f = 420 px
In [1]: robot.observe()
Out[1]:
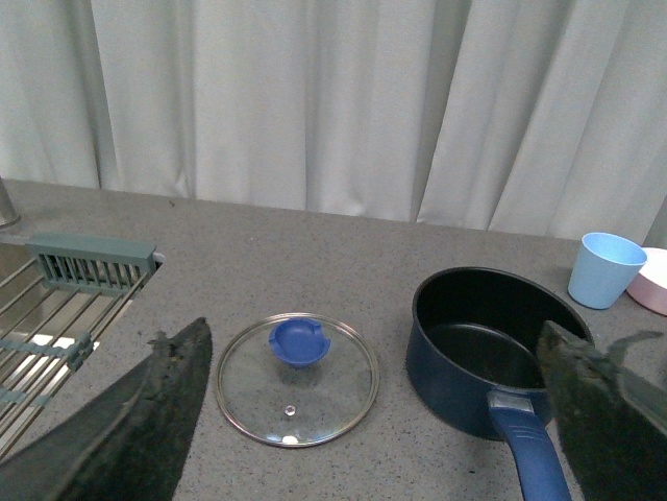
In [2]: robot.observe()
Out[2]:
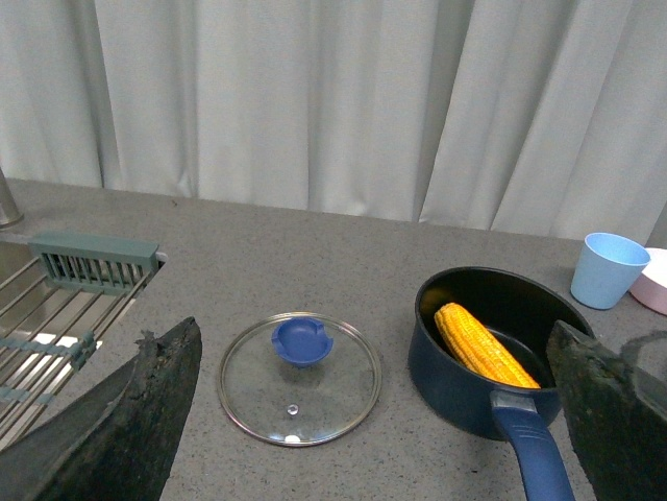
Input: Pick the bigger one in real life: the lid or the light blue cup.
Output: The lid
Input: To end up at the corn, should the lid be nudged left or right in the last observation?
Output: Right
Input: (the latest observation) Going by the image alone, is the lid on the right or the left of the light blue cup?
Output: Left
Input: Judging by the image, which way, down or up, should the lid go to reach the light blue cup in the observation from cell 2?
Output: Up
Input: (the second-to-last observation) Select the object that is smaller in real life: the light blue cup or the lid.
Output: The light blue cup
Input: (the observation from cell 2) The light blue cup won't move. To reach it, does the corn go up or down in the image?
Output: Up
